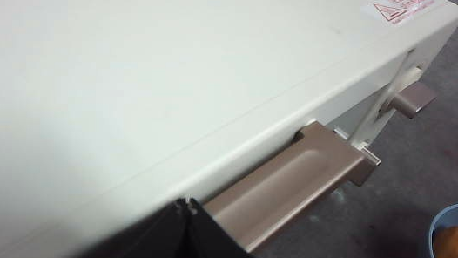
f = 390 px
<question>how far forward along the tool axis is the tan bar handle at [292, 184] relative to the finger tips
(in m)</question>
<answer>0.039</answer>
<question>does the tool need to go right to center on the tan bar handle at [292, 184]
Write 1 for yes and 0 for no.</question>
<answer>1</answer>
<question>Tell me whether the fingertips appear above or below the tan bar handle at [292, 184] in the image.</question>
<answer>below</answer>
